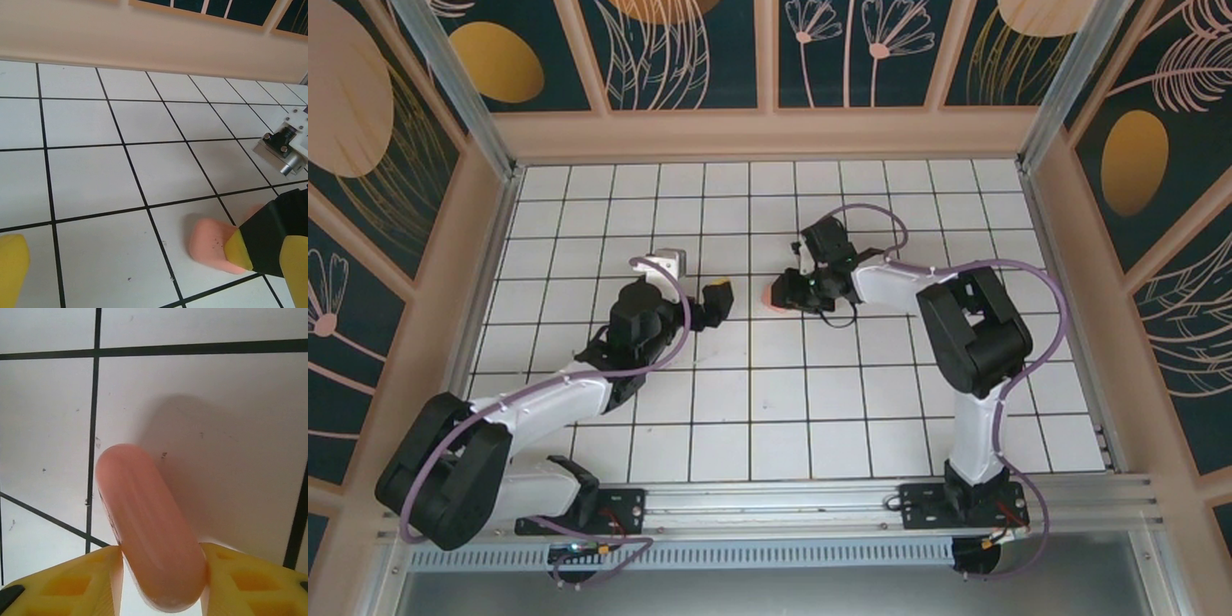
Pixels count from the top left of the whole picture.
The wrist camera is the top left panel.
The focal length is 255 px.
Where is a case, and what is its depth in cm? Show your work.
Location: (213, 244)
Edges: (213, 267), (225, 222)
Apparent span = √((225 - 213)² + (267 - 222)²) = 47 px
True span ≈ 4.8 cm
Distance = focal length · true span / apparent span = 255 · 4.8 / 47 = 26.0 cm
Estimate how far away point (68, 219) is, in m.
0.25
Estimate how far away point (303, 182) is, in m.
0.40
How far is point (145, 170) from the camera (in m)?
0.33
